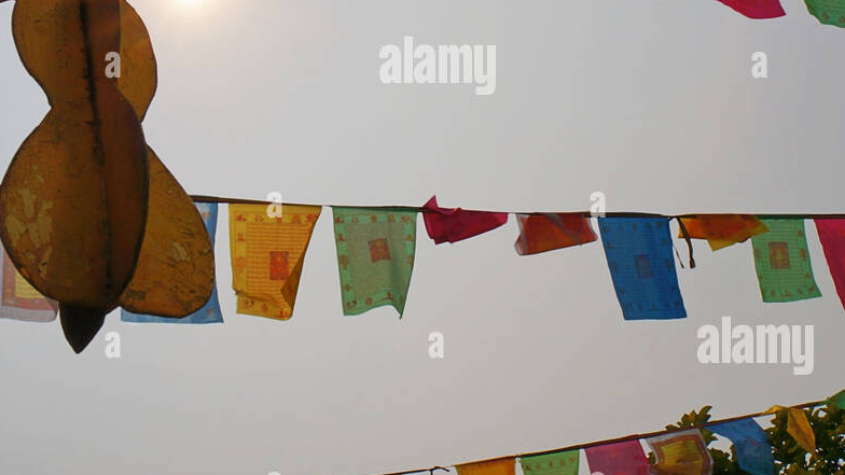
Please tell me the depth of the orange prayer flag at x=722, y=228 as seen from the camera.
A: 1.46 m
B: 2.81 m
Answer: B
